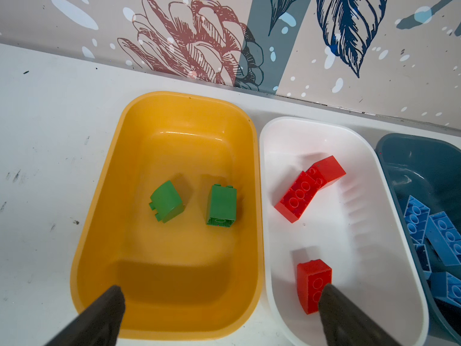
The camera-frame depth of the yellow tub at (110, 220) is 217 millimetres.
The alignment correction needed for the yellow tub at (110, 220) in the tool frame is 114 millimetres left and 48 millimetres down.
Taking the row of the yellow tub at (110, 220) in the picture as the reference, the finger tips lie below it.
